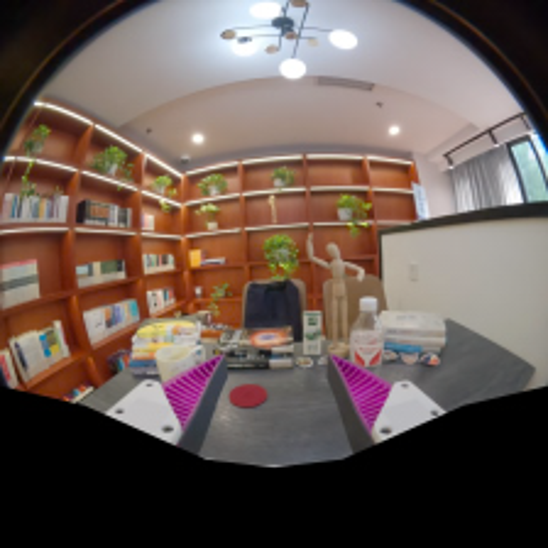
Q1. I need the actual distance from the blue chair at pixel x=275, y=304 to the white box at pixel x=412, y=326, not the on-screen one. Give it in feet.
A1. 2.6

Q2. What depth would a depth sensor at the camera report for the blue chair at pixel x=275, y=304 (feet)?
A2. 3.9

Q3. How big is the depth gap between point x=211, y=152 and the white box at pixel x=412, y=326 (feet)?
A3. 6.0

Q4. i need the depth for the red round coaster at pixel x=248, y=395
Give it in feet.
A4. 1.4

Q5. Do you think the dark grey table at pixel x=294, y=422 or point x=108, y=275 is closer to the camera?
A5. dark grey table at pixel x=294, y=422

